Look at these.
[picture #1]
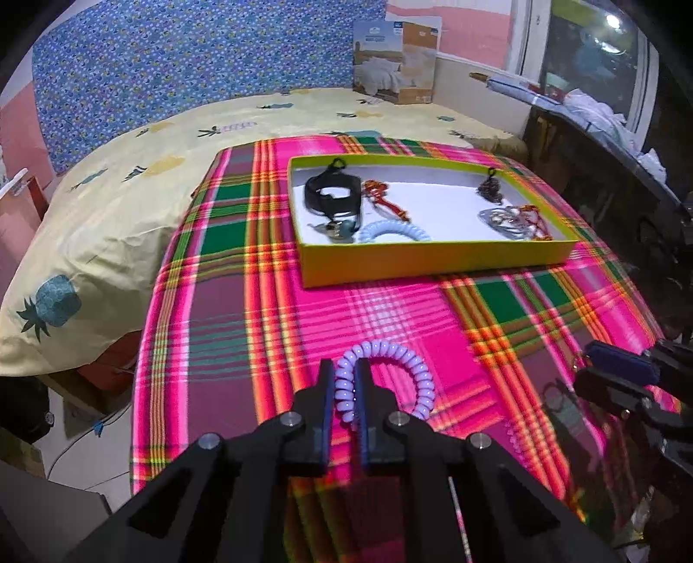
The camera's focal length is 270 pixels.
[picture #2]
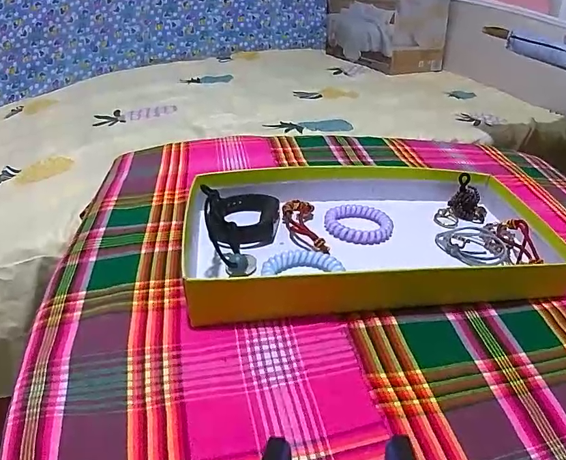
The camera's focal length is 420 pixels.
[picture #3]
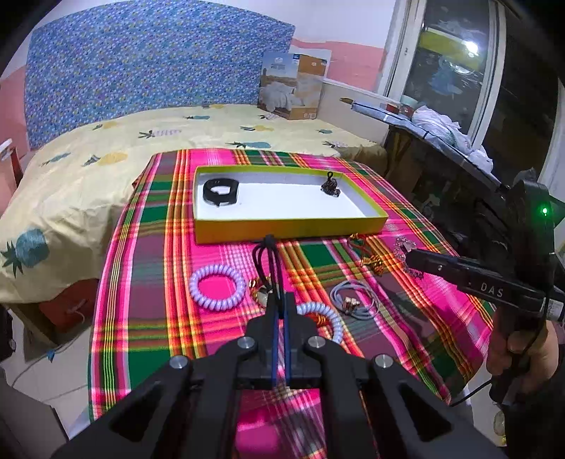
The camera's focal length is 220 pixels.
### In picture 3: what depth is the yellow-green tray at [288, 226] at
25.3 centimetres

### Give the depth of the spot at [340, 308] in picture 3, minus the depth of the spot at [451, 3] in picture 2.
-121.0 centimetres

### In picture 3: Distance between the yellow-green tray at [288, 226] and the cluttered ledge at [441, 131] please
79.3 centimetres

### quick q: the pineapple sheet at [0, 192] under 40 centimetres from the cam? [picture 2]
nope

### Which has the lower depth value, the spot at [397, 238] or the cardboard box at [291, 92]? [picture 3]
the spot at [397, 238]

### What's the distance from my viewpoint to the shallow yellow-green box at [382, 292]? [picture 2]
23.8 centimetres

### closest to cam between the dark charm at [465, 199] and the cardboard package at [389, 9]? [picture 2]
the dark charm

